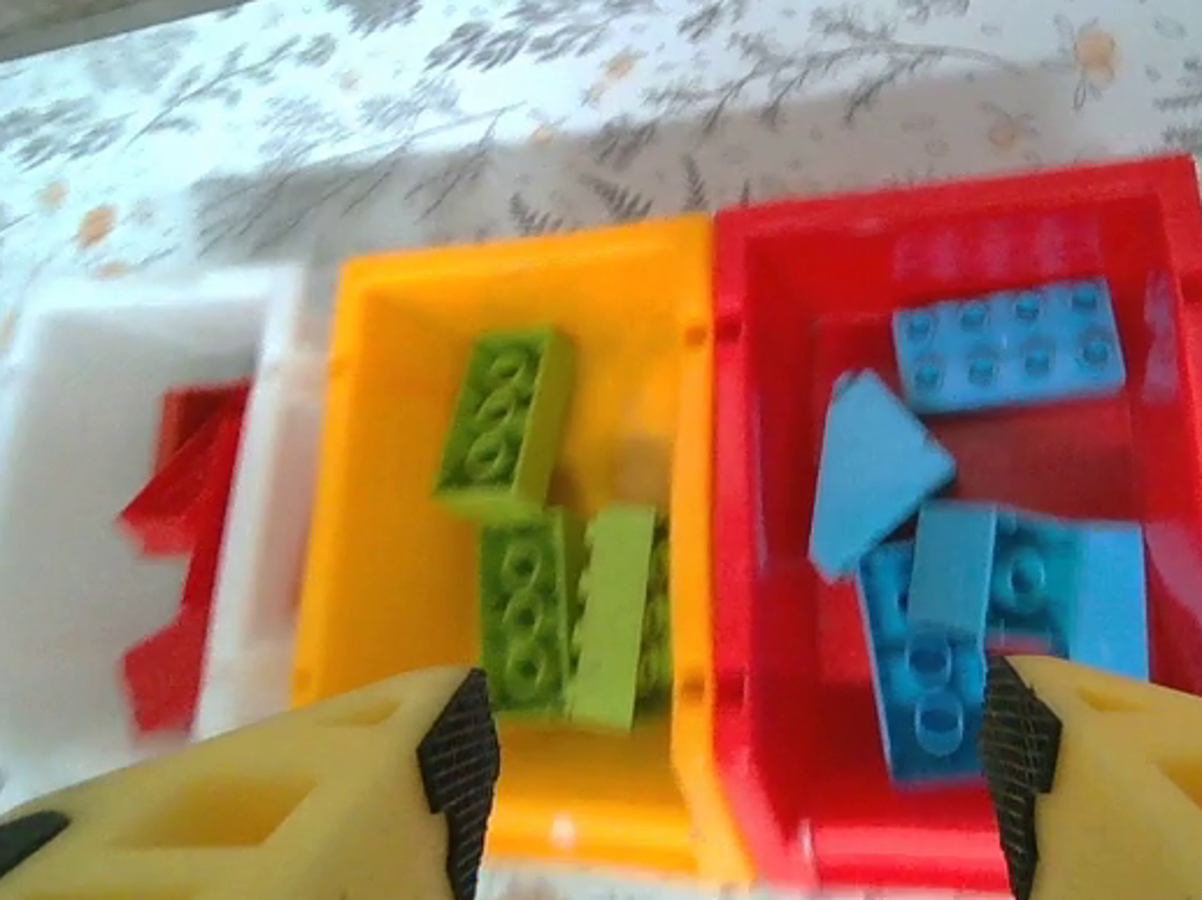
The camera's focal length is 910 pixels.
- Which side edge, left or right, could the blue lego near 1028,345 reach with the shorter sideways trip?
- Right.
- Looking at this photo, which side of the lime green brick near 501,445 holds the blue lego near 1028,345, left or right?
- Right.
